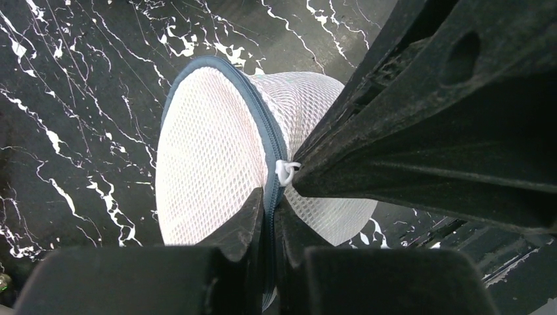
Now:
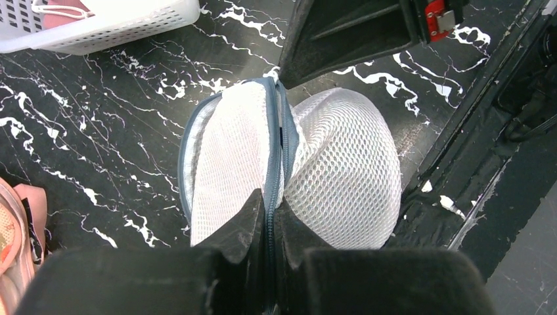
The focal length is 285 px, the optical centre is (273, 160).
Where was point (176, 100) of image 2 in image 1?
[180, 58]
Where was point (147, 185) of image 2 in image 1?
[122, 149]
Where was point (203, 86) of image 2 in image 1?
[218, 50]
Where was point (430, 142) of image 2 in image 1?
hidden
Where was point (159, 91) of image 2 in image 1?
[163, 40]
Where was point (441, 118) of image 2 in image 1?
hidden
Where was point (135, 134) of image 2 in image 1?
[121, 84]
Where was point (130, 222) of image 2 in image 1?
[94, 185]
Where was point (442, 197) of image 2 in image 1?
hidden
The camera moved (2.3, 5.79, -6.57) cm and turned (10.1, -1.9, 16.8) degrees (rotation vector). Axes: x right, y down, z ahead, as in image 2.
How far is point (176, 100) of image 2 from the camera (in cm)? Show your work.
Match in image 1: (180, 58)
Lens distortion: small
Without the rotation = (180, 58) rotated by (-10.1, 1.9, -16.8) degrees = (176, 140)
Shift in y = 140 - 100 = 40 px
Pixels from centre = 140 - 160 = -20 px
Depth = (focal length · move down - pixels from centre · move ahead) / shift = (285 · 5.79 - (-20) · (-6.57)) / 40 = (1650.15 - 131.4) / 40 = 1518.75 / 40 = 38.0 cm
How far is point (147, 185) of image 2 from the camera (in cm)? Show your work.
Match in image 1: (122, 149)
Lens distortion: small
Without the rotation = (122, 149) rotated by (-10.1, 1.9, -16.8) degrees = (141, 242)
Shift in y = 242 - 185 = 57 px
Pixels from centre = 242 - 160 = 82 px
Depth = (focal length · move down - pixels from centre · move ahead) / shift = (285 · 5.79 - 82 · (-6.57)) / 57 = (1650.15 - (-538.74)) / 57 = 2188.89 / 57 = 38.4 cm
